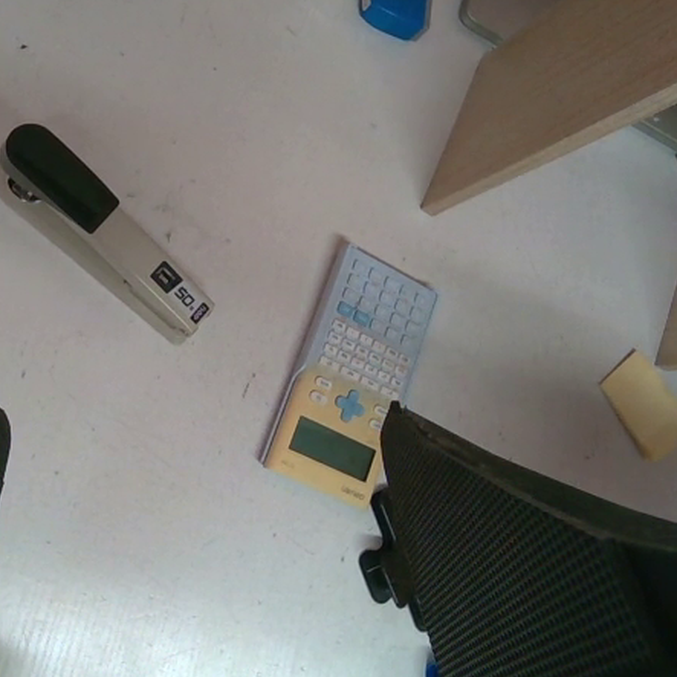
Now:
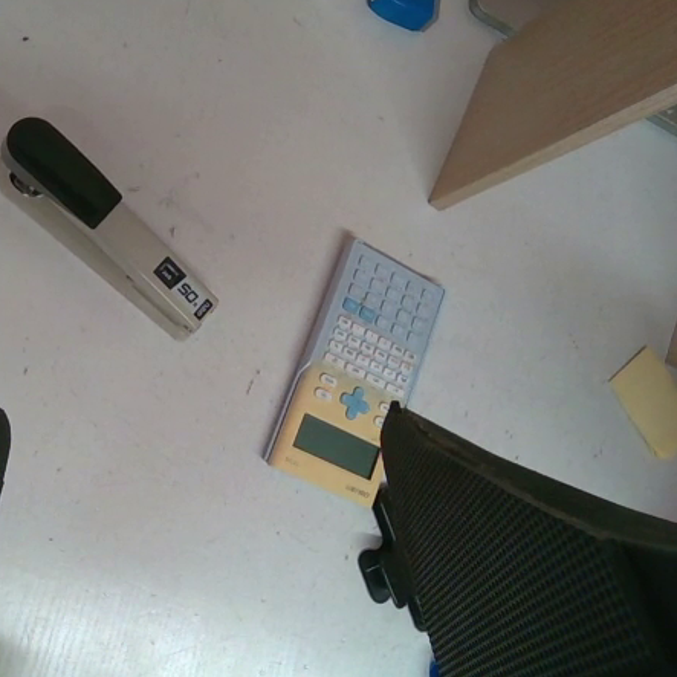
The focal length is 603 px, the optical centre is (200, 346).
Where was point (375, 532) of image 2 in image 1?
[374, 533]
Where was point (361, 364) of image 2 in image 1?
[356, 367]
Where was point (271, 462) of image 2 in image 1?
[267, 464]
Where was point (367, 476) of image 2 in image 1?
[362, 477]
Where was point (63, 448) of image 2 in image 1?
[61, 451]
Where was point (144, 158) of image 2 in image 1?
[140, 164]
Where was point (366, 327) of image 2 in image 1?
[360, 331]
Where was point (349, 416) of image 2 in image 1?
[344, 419]
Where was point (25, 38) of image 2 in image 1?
[23, 46]
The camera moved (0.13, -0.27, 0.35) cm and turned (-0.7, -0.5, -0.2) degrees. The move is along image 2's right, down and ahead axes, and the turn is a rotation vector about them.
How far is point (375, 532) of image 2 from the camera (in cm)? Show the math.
Match in image 1: (374, 533)
Lens distortion: small
With the camera's turn undone = (374, 533) rotated by (0.7, 0.5, 0.2) degrees = (378, 526)
Disparity in y = 526 - 532 = -6 px, too small to triangulate
Depth by eye ~ 40.0 cm
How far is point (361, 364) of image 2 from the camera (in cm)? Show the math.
Match in image 1: (356, 367)
Lens distortion: small
With the camera's turn undone = (356, 367) rotated by (0.7, 0.5, 0.2) degrees = (362, 360)
Disparity in y = 360 - 364 = -4 px, too small to triangulate
Depth by eye ~ 39.1 cm
